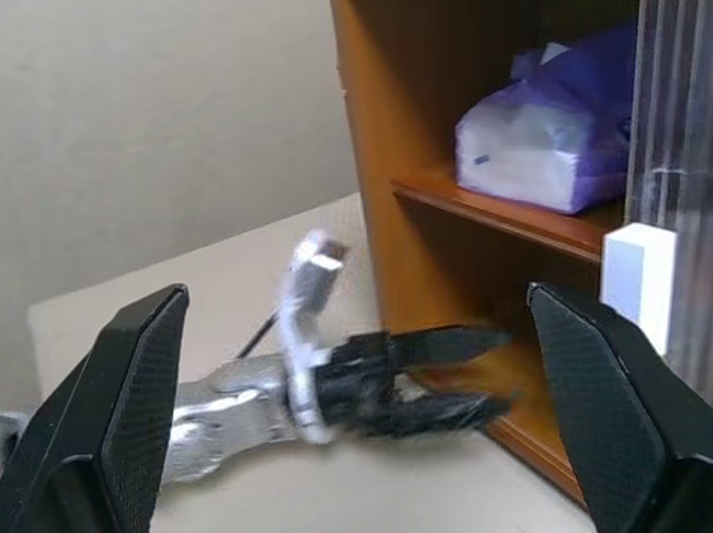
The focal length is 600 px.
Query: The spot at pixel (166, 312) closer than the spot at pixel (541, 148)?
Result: yes
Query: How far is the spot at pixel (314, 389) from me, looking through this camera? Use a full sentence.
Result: The distance between the lens and the spot at pixel (314, 389) is 353 millimeters.
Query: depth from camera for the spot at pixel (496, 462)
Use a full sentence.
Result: The range from the camera to the spot at pixel (496, 462) is 367 millimeters.
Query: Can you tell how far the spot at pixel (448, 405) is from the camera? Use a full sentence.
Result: The estimated depth of the spot at pixel (448, 405) from the camera is 338 millimeters.
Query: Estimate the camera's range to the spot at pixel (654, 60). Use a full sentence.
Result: The depth of the spot at pixel (654, 60) is 212 millimeters.
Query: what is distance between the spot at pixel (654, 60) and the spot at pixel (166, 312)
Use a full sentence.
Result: The estimated distance from the spot at pixel (166, 312) to the spot at pixel (654, 60) is 195 millimeters.
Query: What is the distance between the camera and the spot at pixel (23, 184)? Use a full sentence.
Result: The camera is separated from the spot at pixel (23, 184) by 782 millimeters.
